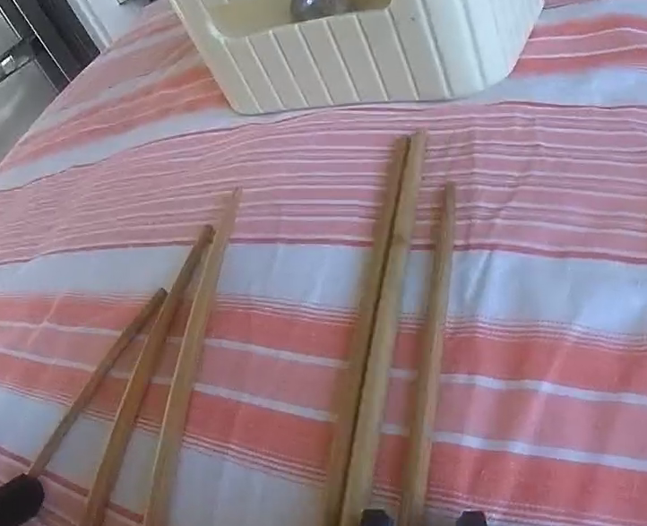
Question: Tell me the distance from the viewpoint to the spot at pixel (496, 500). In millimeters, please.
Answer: It's 114 mm away.

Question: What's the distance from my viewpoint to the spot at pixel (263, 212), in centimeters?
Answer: I'd estimate 22.4 cm.

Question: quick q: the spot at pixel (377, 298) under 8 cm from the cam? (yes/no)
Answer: No

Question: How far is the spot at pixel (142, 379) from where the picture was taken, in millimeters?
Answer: Maybe 190 mm.

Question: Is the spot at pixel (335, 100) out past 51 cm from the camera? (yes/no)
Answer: No

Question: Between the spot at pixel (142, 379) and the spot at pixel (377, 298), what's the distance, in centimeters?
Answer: It's about 9.0 cm.

